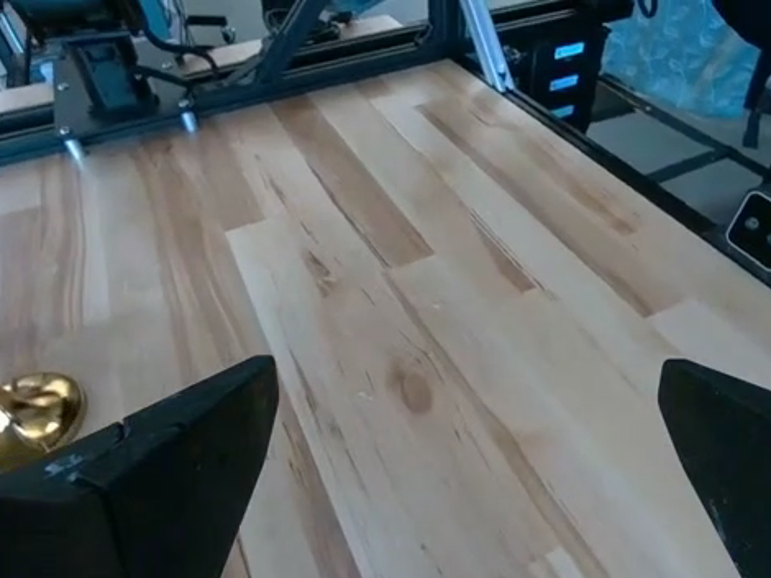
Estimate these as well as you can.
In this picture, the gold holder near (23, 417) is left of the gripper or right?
Left.
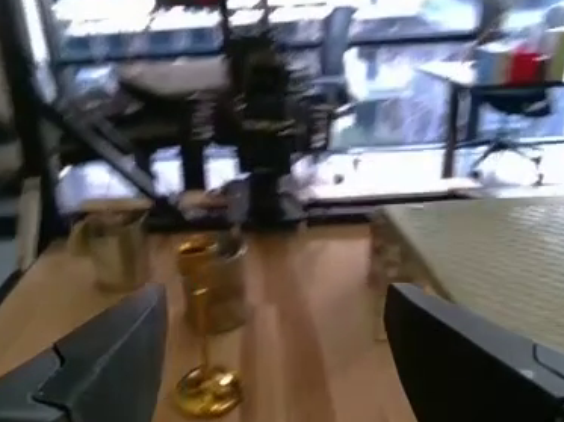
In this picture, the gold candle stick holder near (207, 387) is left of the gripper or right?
Left.
